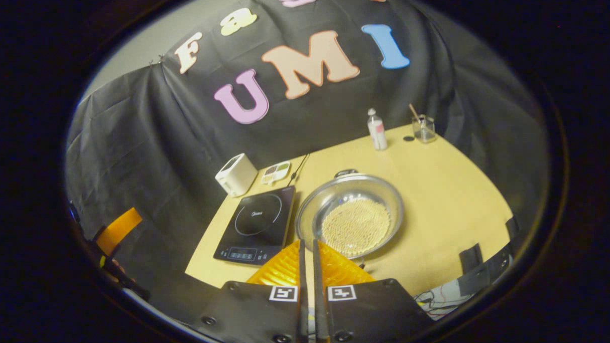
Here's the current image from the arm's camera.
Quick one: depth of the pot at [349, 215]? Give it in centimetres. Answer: ~42.3 centimetres
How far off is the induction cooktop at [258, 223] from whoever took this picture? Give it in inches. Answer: ~18.8 inches
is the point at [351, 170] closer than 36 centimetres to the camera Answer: nope
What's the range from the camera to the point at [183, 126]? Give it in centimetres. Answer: ~84.9 centimetres
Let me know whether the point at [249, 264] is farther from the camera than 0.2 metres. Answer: yep
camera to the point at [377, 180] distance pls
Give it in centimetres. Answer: ~40.8 centimetres
